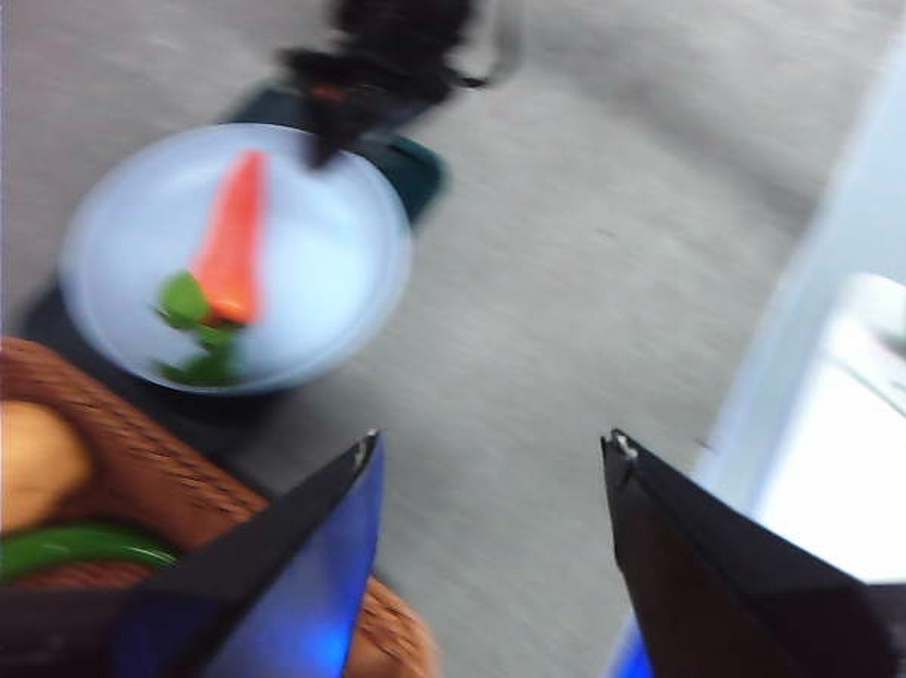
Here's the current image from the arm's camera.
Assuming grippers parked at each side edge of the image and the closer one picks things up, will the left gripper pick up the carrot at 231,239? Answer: yes
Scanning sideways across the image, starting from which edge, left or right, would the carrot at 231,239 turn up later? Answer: right
